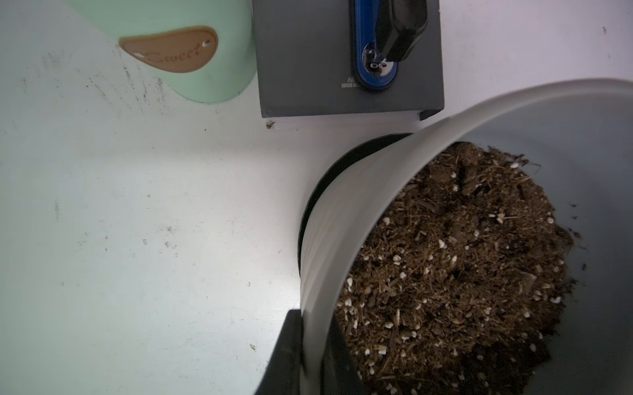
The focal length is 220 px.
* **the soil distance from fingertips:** 104mm
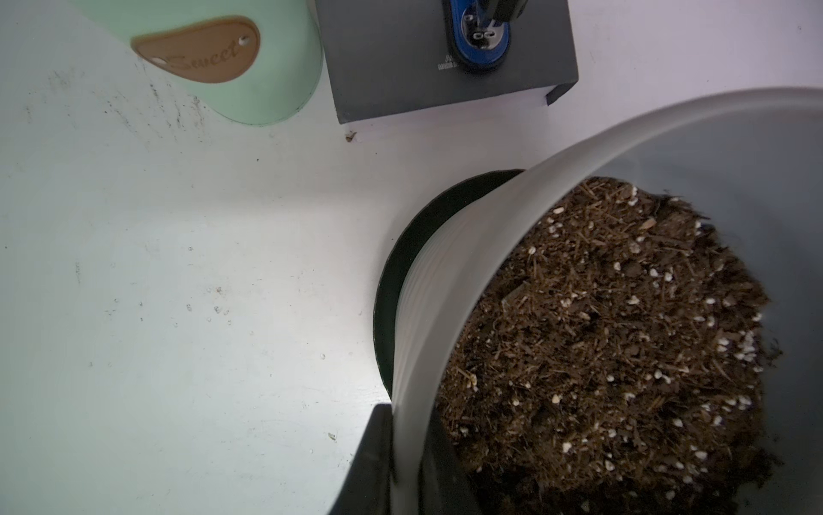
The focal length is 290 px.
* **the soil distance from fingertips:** 112mm
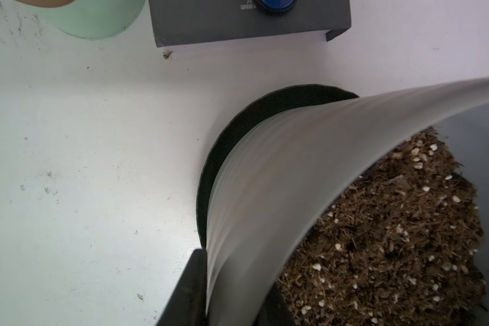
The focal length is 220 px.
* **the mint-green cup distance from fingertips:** 188mm
